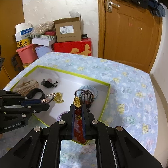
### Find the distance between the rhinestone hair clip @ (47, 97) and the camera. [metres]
About 0.172 metres.

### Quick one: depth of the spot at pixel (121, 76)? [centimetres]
About 26.6 centimetres.

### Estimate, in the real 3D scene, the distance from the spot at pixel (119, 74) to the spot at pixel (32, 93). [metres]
About 0.297 metres.

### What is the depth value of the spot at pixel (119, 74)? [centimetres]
About 27.4 centimetres.

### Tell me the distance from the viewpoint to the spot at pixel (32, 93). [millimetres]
About 194 millimetres.

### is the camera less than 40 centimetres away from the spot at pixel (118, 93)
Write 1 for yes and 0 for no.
1

